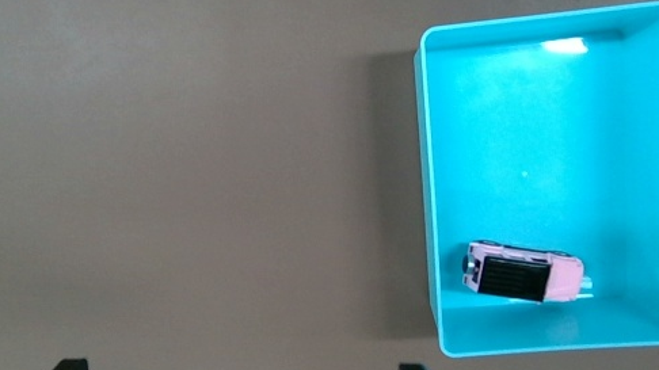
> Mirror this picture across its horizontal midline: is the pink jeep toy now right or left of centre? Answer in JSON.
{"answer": "right"}
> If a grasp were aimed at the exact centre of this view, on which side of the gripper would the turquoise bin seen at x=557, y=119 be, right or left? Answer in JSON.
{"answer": "right"}
